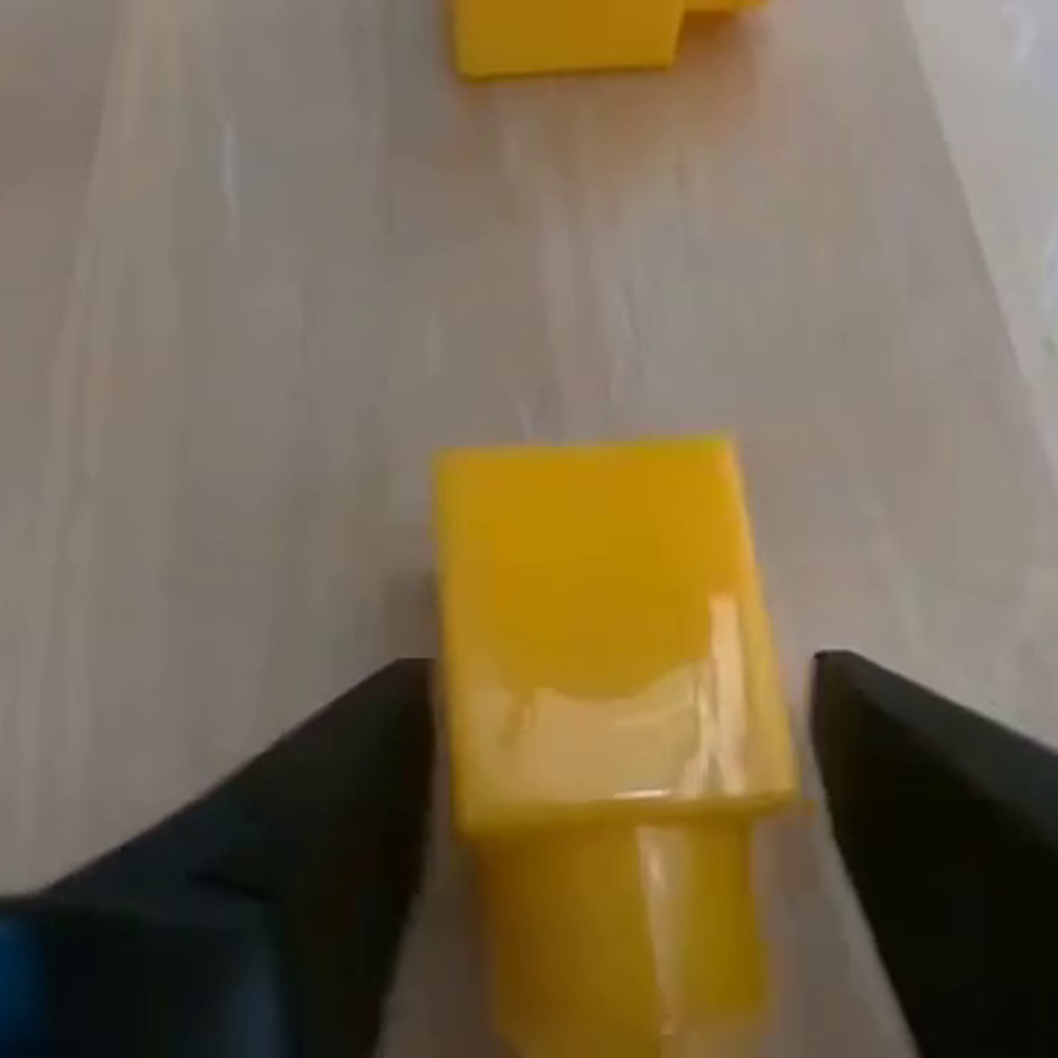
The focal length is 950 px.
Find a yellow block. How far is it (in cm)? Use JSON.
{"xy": [621, 747], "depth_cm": 8.4}
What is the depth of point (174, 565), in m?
0.122
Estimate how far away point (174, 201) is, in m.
0.147
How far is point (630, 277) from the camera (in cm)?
14.6
